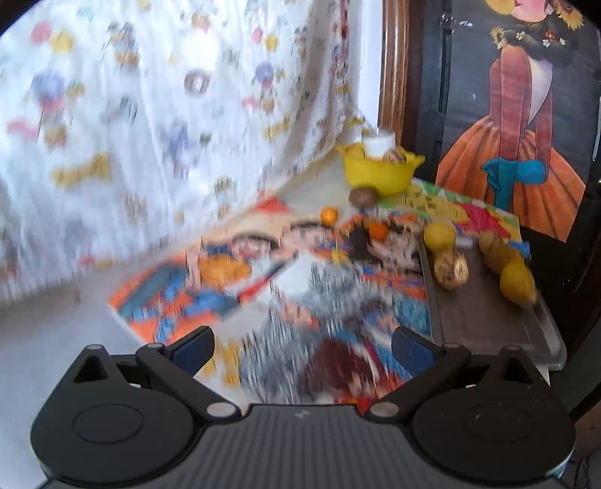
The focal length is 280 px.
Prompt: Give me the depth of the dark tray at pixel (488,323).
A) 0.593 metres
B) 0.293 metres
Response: B

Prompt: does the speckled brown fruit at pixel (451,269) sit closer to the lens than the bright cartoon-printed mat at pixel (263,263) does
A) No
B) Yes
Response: B

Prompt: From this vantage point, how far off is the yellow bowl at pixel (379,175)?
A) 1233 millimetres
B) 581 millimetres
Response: B

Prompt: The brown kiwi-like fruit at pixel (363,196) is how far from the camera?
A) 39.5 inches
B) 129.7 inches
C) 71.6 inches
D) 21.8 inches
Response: D

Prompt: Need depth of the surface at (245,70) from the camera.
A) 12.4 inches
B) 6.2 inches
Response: A

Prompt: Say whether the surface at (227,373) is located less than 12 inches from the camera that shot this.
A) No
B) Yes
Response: B

